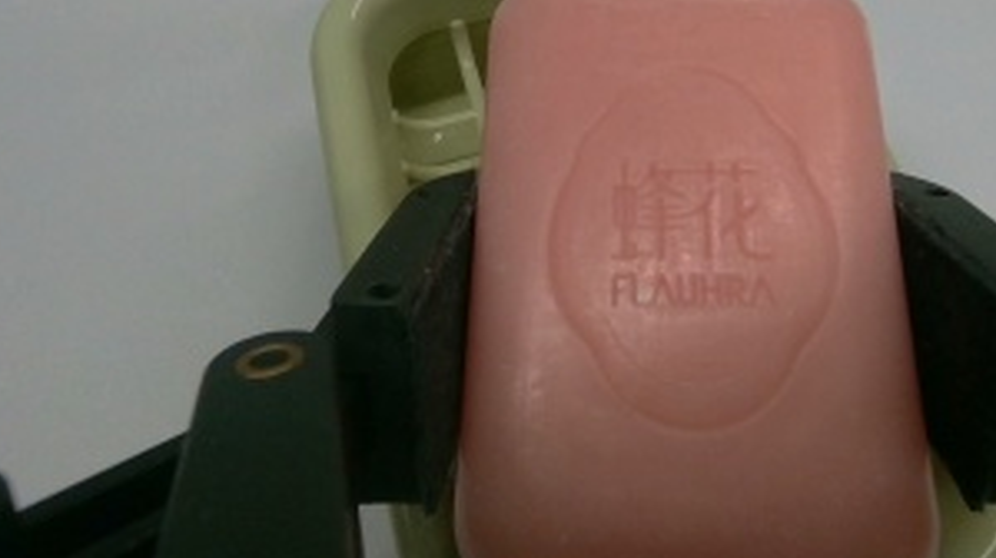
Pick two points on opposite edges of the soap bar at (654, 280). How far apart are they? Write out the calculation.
True span ≈ 4.7 cm
Endpoints: (473, 280), (901, 280)
Apparent span = 901 - 473 = 428 px
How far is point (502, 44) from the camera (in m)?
0.086
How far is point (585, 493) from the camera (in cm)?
6.9
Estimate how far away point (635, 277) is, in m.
0.074
